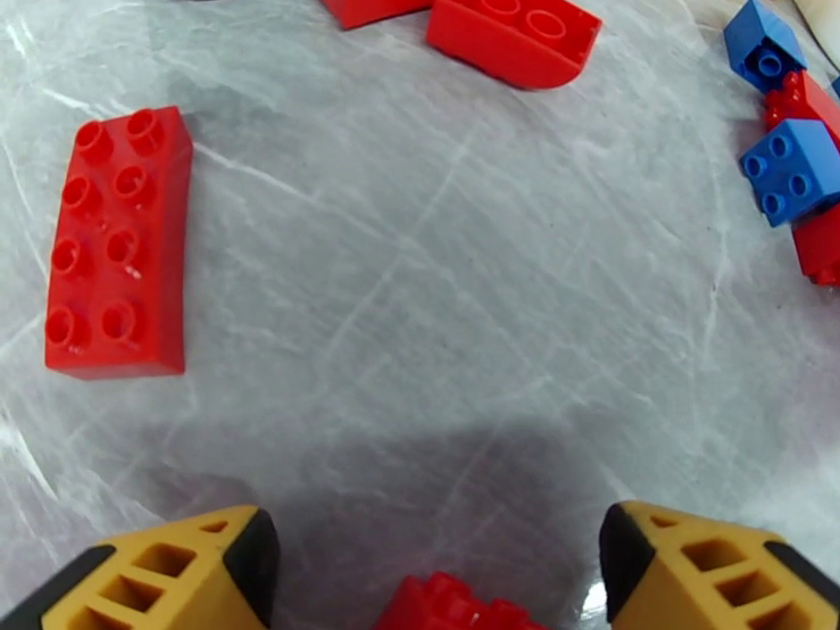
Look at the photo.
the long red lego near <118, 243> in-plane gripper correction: 72 millimeters to the left, then 55 millimeters up
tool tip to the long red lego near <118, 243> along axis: 22 millimeters
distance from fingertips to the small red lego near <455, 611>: 20 millimeters
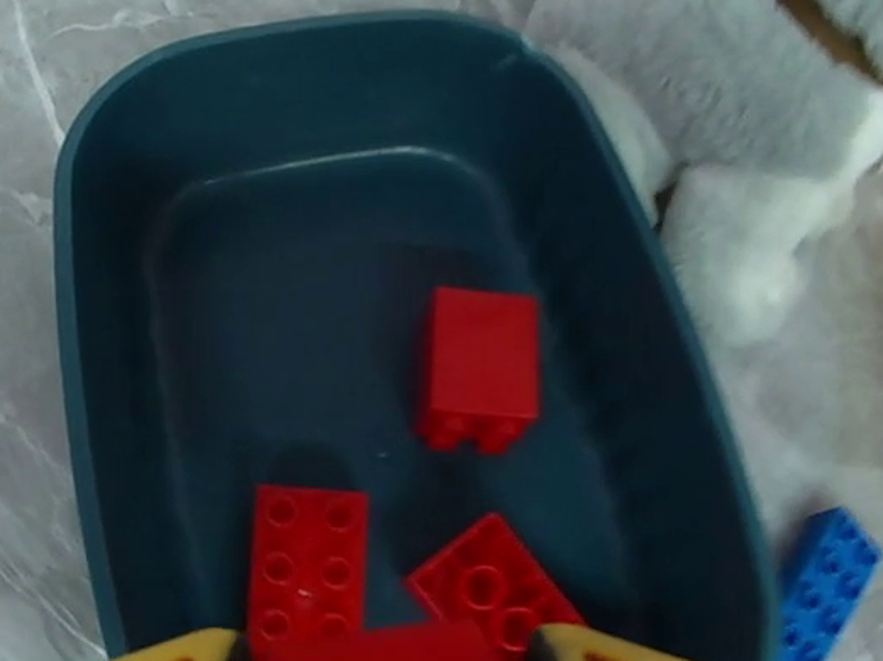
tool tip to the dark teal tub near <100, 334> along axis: 100 millimeters
